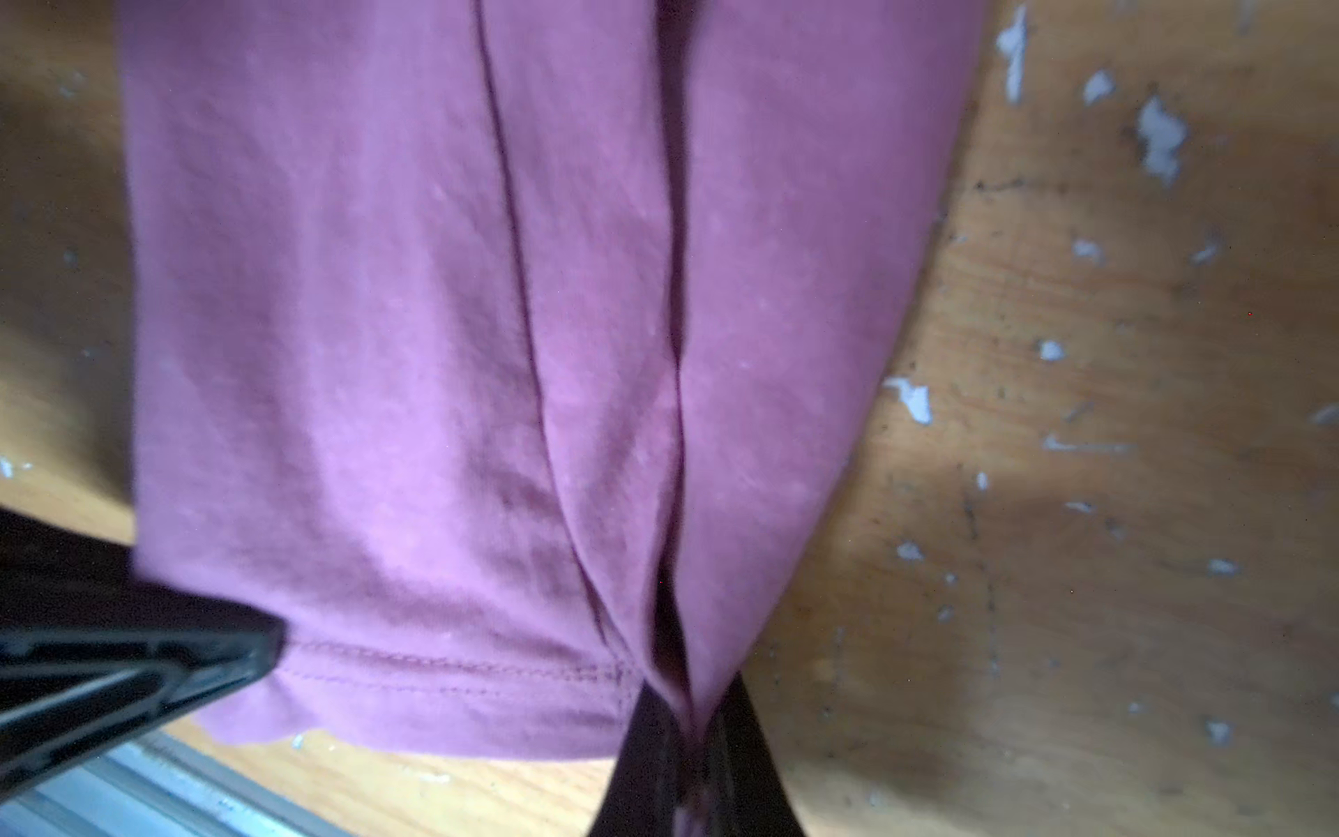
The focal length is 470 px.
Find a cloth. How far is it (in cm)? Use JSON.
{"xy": [527, 248], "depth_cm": 7.6}
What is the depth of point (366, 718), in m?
0.105
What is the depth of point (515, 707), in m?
0.097
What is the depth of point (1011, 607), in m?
0.086
